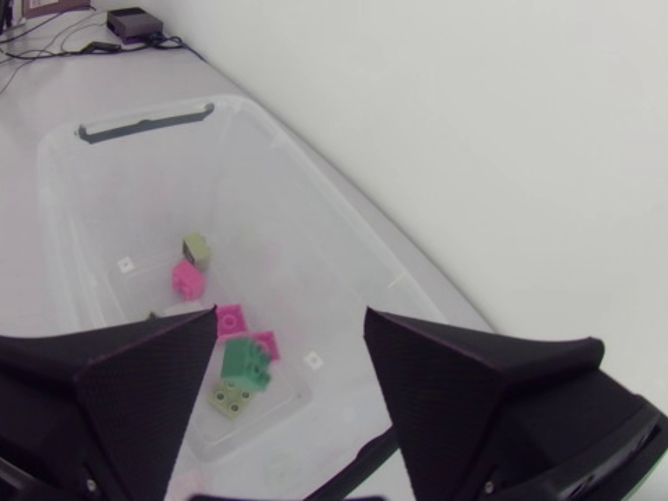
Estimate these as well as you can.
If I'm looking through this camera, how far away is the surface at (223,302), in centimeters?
32.3 cm, roughly.
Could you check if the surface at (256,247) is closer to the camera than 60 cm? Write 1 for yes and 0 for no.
1
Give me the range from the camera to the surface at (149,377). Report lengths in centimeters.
Approximately 6.0 cm.
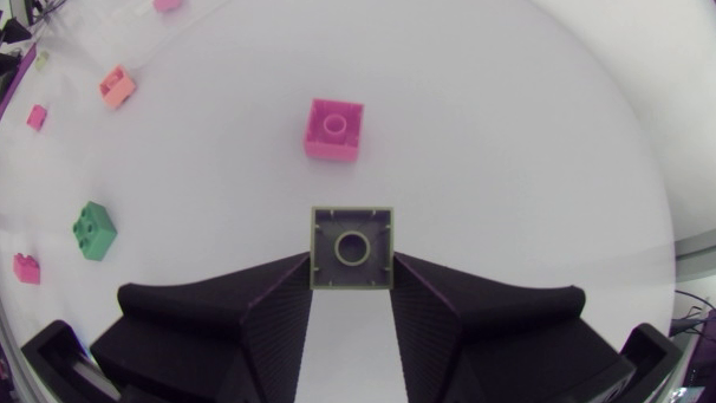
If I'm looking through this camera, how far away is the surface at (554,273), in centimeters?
15.9 cm, roughly.
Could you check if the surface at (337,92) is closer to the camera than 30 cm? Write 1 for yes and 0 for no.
1
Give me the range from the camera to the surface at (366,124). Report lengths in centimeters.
Approximately 17.5 cm.
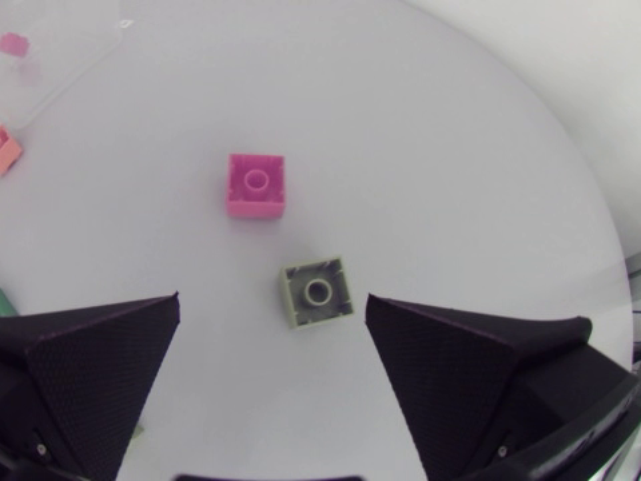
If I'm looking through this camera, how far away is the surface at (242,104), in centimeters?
20.0 cm, roughly.
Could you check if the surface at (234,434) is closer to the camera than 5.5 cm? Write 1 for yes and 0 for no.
0
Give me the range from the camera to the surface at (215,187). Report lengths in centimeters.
Approximately 17.6 cm.
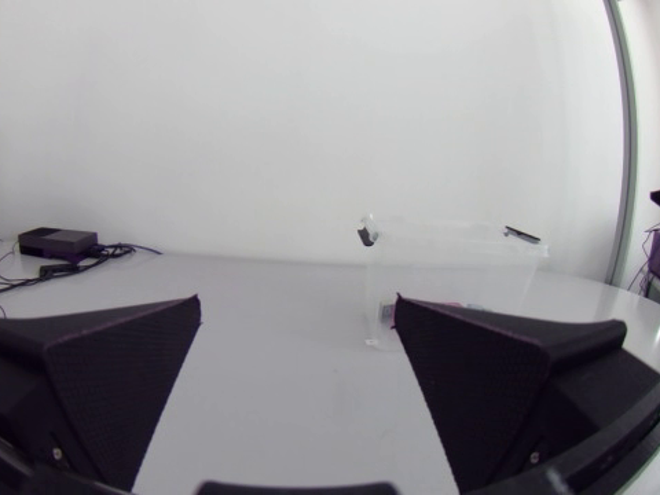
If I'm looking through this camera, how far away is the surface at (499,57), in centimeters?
73.5 cm, roughly.
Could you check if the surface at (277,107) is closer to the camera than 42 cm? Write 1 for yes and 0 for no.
0
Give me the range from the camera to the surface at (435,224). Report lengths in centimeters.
Approximately 54.9 cm.
